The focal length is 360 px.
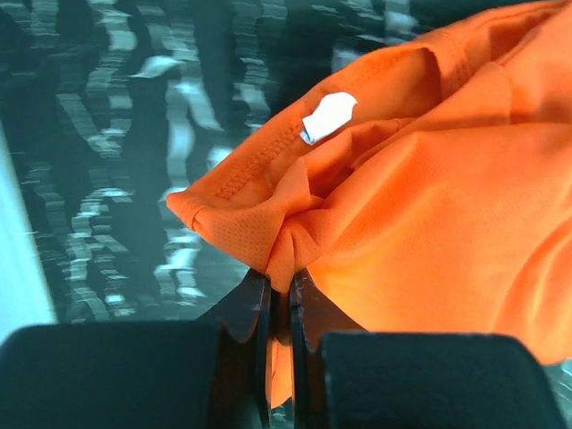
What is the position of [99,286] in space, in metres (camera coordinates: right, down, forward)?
(-0.133, 0.051, 0.251)

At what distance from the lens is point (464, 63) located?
0.526 feet

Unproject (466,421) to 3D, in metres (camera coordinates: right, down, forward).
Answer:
(0.015, 0.017, 0.028)

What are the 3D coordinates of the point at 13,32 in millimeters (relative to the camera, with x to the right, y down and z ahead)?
(-151, -101, 196)

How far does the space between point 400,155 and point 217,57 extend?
0.375 ft

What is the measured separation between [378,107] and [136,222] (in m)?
0.165

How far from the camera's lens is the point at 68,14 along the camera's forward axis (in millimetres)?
191

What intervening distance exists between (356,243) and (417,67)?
0.287ft

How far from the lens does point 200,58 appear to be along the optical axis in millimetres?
194

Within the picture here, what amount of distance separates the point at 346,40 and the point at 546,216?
0.434 ft

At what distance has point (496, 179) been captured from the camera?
0.515 feet

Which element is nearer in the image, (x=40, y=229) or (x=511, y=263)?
(x=511, y=263)

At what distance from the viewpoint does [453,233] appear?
0.161 m

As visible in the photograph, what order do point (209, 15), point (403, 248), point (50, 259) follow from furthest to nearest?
point (50, 259) → point (209, 15) → point (403, 248)

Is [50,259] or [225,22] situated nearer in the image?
[225,22]

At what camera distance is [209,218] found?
0.400 ft

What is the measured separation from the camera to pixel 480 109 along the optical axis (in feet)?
0.515

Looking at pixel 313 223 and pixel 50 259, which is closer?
pixel 313 223

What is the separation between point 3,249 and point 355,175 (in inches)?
9.83

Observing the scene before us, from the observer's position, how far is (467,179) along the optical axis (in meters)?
0.155

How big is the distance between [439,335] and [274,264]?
8.6 cm

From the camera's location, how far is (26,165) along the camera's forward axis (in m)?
0.223

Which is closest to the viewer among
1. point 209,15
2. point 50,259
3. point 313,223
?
point 313,223
